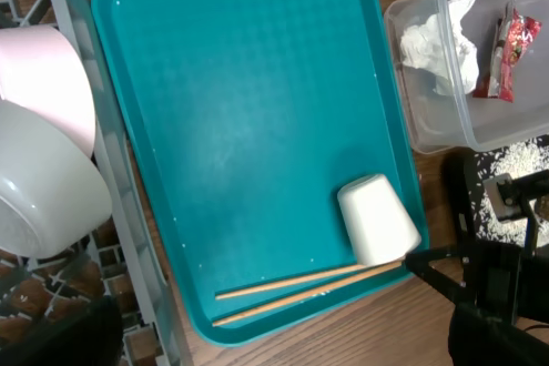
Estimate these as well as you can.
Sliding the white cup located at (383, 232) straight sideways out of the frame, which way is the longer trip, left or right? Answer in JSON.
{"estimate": "left"}
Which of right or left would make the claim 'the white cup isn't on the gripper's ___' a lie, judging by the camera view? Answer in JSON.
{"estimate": "right"}
